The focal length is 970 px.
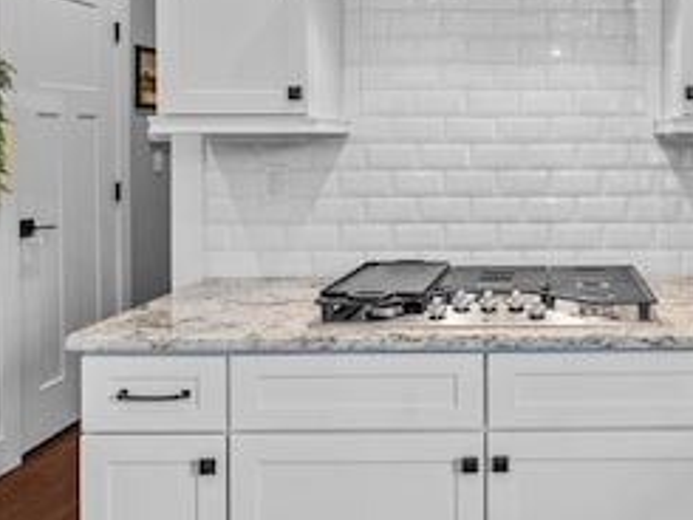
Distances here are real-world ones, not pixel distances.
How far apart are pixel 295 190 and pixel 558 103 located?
2.68 ft

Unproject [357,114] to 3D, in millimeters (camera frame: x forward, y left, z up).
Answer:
(2887, -40, 431)

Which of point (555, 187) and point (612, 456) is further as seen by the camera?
point (555, 187)

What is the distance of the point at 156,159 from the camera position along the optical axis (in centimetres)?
561

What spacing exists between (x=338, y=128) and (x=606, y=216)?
0.81 meters

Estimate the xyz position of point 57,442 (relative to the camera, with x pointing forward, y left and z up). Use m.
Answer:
(4.66, 1.19, -0.76)

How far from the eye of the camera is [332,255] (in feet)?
9.64

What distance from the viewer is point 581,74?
2.73 metres

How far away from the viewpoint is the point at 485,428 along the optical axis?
2096 millimetres

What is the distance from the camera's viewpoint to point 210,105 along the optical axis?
2.55 m

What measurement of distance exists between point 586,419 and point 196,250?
1.39m

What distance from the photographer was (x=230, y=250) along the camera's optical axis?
2.99m

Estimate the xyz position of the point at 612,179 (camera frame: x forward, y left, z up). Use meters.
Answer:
(2.74, -0.77, 0.23)

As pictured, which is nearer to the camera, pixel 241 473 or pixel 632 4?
pixel 241 473

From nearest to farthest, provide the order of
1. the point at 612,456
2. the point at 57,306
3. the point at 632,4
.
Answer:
1. the point at 612,456
2. the point at 632,4
3. the point at 57,306

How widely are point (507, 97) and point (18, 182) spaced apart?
222cm

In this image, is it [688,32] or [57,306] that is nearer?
[688,32]

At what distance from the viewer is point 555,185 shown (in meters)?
2.78

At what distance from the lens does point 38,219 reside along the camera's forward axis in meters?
4.36

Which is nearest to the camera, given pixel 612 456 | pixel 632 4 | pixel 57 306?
pixel 612 456

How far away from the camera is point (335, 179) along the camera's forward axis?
2.92 m

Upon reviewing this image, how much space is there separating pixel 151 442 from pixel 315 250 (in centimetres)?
88

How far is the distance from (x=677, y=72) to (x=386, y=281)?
2.99 feet
